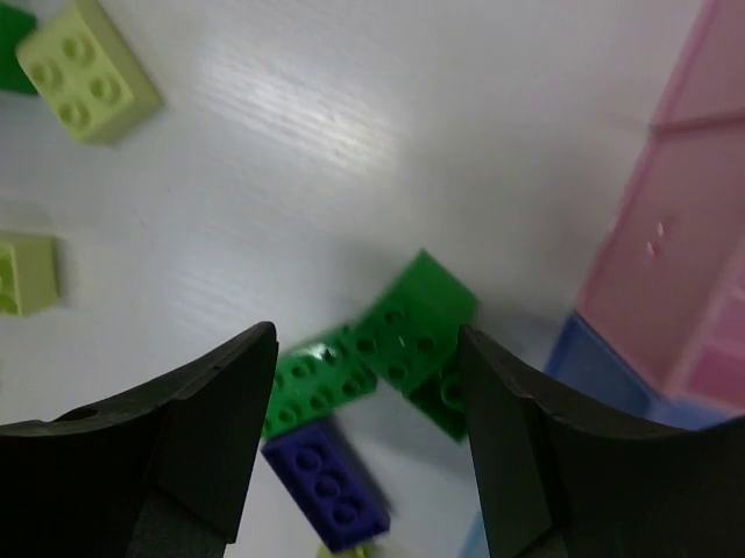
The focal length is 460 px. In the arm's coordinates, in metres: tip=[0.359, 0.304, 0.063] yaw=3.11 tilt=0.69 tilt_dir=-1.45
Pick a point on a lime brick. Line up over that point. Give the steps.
Lime brick: at (78, 61)
Spot straight below the gripper: (376, 312)
Error right in the picture ~ -0.105 m
Error up in the picture ~ 0.091 m
Picture right, in the arm's axes = (cos(yaw), sin(yaw)) = (cos(3.11), sin(3.11)) = (-1.000, 0.032)
Picture up, in the arm's axes = (-sin(yaw), cos(yaw)) = (-0.032, -1.000)
Move = error right * picture right + error up * picture up = -0.105 * (-1.000, 0.032) + 0.091 * (-0.032, -1.000) = (0.102, -0.094) m
New position = tip + move = (0.359, 0.304) + (0.102, -0.094) = (0.461, 0.210) m
Length of the move = sqrt(0.102**2 + (-0.094)**2) = 0.139 m
Lined up before the move (within 0.02 m)? 0.139 >= 0.02, so no
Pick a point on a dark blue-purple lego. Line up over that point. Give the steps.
Dark blue-purple lego: at (345, 510)
Spot straight below the gripper: (376, 312)
Error right in the picture ~ -0.017 m
Error up in the picture ~ -0.102 m
Picture right, in the arm's axes = (cos(yaw), sin(yaw)) = (cos(3.11), sin(3.11)) = (-1.000, 0.032)
Picture up, in the arm's axes = (-sin(yaw), cos(yaw)) = (-0.032, -1.000)
Move = error right * picture right + error up * picture up = -0.017 * (-1.000, 0.032) + (-0.102) * (-0.032, -1.000) = (0.020, 0.101) m
New position = tip + move = (0.359, 0.304) + (0.020, 0.101) = (0.379, 0.405) m
Length of the move = sqrt(0.020**2 + 0.101**2) = 0.103 m
Lined up before the move (within 0.02 m)? 0.103 >= 0.02, so no
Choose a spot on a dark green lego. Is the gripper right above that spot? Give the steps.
Dark green lego: at (319, 377)
Spot straight below the gripper: (376, 312)
Error right in the picture ~ -0.026 m
Error up in the picture ~ -0.033 m
Picture right, in the arm's axes = (cos(yaw), sin(yaw)) = (cos(3.11), sin(3.11)) = (-1.000, 0.032)
Picture up, in the arm's axes = (-sin(yaw), cos(yaw)) = (-0.032, -1.000)
Move = error right * picture right + error up * picture up = -0.026 * (-1.000, 0.032) + (-0.033) * (-0.032, -1.000) = (0.027, 0.032) m
New position = tip + move = (0.359, 0.304) + (0.027, 0.032) = (0.386, 0.336) m
Length of the move = sqrt(0.027**2 + 0.032**2) = 0.042 m
Lined up (within 0.02 m)? 0.042 >= 0.02, so no
